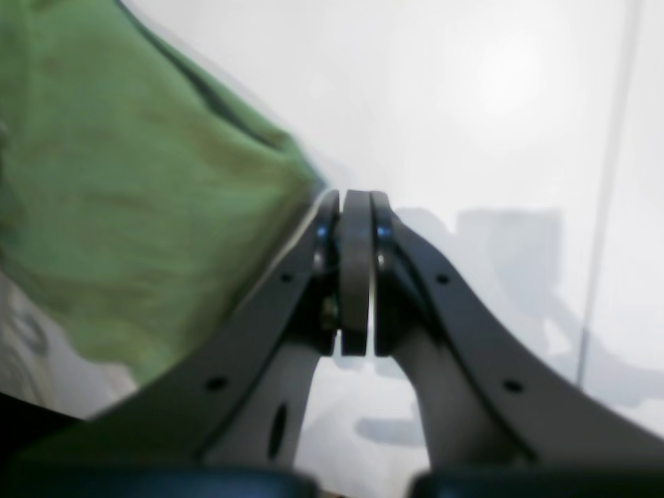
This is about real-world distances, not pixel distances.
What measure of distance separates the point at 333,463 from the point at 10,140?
0.313m

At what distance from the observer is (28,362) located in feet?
1.172

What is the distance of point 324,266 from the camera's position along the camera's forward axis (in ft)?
0.301

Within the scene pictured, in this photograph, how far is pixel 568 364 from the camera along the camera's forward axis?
16.6 centimetres

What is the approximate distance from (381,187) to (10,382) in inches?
16.25

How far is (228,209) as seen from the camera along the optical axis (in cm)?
21.8

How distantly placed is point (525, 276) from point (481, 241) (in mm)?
25

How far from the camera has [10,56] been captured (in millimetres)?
258

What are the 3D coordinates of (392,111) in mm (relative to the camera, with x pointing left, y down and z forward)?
(-28, -62, 169)

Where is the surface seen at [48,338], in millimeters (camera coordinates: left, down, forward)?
(235, 75, 334)

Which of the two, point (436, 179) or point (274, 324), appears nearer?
point (274, 324)

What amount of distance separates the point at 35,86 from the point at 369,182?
0.230 meters

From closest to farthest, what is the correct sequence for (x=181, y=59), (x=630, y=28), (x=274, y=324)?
(x=274, y=324), (x=630, y=28), (x=181, y=59)

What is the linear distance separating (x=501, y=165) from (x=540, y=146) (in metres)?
0.017

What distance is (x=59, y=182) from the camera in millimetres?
270

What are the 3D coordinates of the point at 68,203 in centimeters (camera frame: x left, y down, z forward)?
(17.8, -3.1, 27.2)

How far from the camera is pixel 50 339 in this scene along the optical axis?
33.3 cm

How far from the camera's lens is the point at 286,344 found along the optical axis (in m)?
0.071

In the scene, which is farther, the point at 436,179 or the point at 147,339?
the point at 147,339

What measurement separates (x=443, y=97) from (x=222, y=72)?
113mm

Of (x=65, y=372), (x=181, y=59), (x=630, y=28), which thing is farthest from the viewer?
(x=65, y=372)

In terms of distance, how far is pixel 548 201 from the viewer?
152 mm
